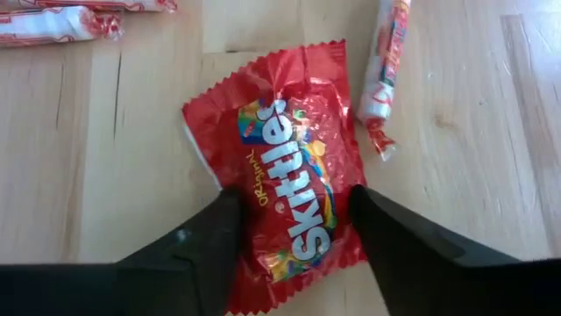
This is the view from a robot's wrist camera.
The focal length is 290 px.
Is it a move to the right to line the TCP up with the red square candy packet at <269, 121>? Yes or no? No.
